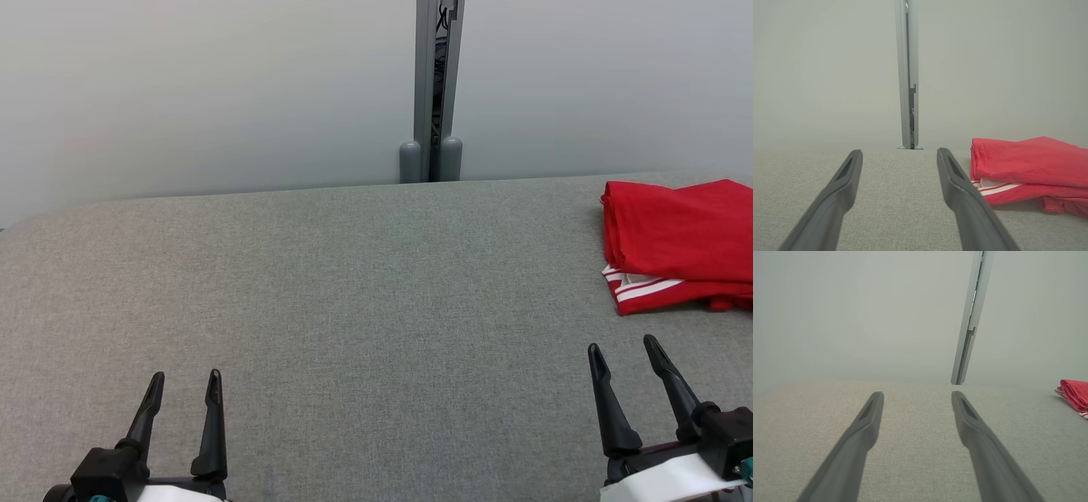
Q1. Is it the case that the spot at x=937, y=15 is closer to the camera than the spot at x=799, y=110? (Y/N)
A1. Y.

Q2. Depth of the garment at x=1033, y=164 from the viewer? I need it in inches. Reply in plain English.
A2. Looks like 11.7 in.

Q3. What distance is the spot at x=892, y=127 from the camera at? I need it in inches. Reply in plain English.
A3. 30.4 in or so.

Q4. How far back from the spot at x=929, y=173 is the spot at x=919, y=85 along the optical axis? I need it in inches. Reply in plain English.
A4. It's 13.8 in deeper.

